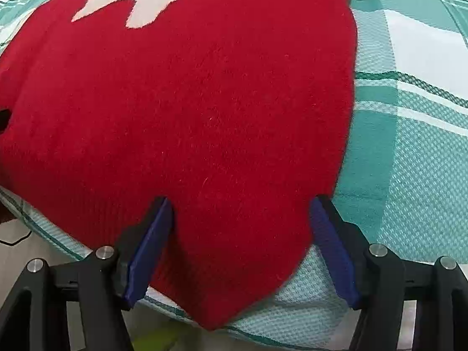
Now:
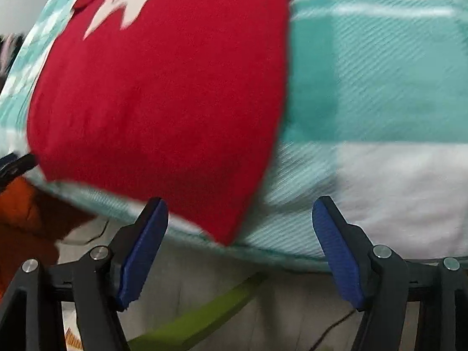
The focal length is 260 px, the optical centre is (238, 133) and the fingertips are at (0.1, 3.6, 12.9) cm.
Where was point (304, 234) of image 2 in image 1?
[303, 328]
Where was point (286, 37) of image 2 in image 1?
[348, 128]
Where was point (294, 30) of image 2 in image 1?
[356, 121]
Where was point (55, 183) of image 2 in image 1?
out of view
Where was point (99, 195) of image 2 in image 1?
[48, 224]
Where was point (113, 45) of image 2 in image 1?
[111, 44]
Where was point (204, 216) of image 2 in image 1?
[191, 297]
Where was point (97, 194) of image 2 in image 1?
[47, 222]
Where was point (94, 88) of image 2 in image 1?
[75, 93]
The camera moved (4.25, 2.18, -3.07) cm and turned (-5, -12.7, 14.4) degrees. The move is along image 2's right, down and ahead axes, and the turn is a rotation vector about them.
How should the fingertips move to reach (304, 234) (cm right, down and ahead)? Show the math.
Same point in image 1: (303, 328)
Lens distortion: too large to triangulate
Depth: about 12.4 cm
Right of the camera: about 3.4 cm
Down from the camera: about 5.3 cm
From the fingertips = (right, down, depth) - fingertips = (3.4, 5.3, 12.4) - (0.1, 3.6, 12.9) = (3.3, 1.7, -0.5) cm
Between the fingers? maybe
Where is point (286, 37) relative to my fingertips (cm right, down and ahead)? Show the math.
Same point in image 1: (348, 128)
Lens distortion: small
Corrected for the turn = (348, 128) rotated by (5, 12.7, -14.4) degrees = (417, 64)
Parallax in x = 417 - 286 = 131 px
Pixels from centre = 417 - 238 = 179 px
Depth = (focal length * move right - pixels from centre * move ahead) / parallax = (260 * 4.25 - 179 * (-3.07)) / 131 = (1105 - (-549.53)) / 131 = 1654.53 / 131 = 12.6 cm
Right of the camera: about 2.5 cm
Down from the camera: about -4.9 cm
From the fingertips = (right, down, depth) - fingertips = (2.5, -4.9, 12.6) - (0.1, 3.6, 12.9) = (2.4, -8.5, -0.3) cm
Between the fingers? no
